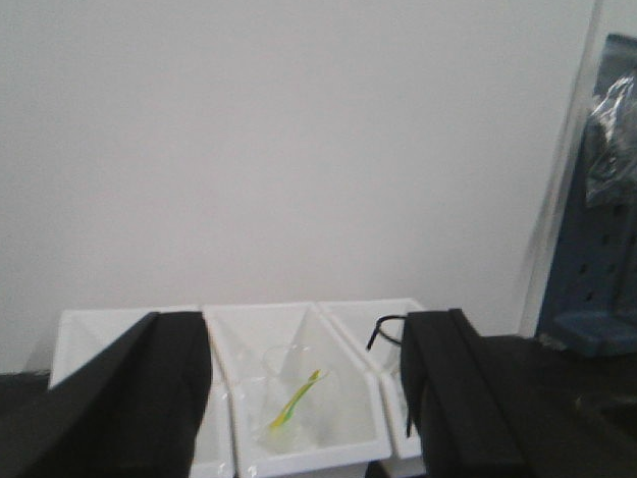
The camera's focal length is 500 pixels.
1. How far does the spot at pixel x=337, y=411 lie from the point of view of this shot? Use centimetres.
~55.6 centimetres
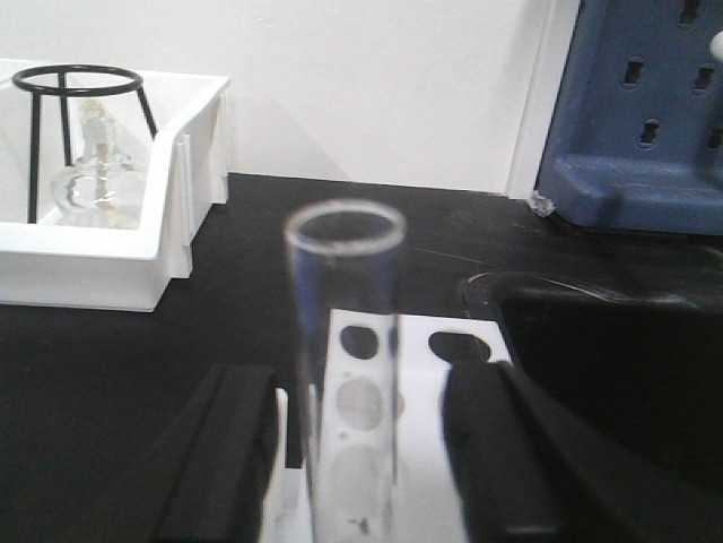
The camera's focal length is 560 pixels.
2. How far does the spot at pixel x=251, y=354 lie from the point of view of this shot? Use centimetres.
~34.2 centimetres
